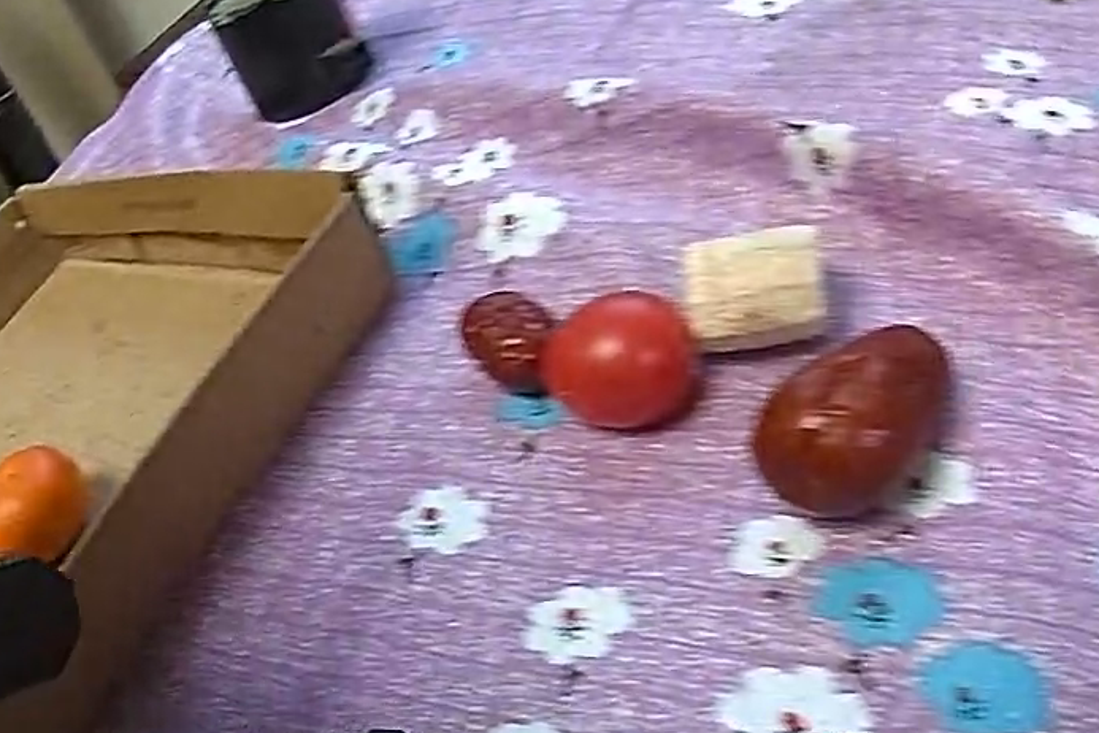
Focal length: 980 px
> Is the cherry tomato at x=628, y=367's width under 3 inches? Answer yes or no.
Yes
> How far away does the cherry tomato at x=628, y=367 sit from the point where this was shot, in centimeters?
~20 centimeters
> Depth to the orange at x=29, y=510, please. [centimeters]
~22 centimeters
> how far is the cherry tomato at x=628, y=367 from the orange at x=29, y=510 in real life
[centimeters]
~16 centimeters
